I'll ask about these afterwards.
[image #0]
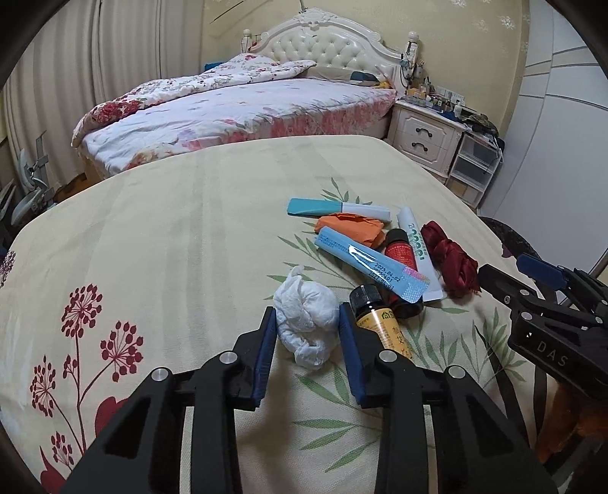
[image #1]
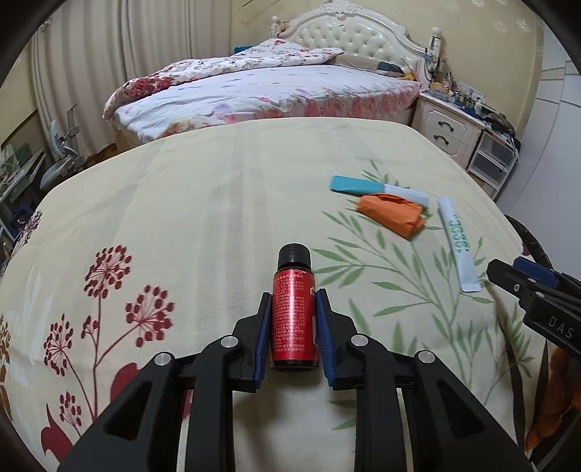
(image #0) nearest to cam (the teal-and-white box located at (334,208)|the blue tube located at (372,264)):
The blue tube.
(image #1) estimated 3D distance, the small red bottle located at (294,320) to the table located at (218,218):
4 in.
